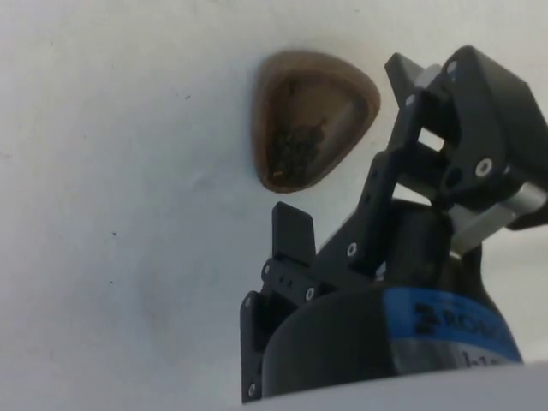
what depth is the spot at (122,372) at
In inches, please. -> 18.7 inches.
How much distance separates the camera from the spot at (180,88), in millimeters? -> 311 millimeters.
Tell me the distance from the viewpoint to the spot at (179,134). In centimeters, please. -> 33.0 centimeters.
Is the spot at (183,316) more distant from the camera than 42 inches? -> Nope.
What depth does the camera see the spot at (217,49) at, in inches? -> 11.8 inches.
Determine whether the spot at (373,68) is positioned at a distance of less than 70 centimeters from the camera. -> Yep.
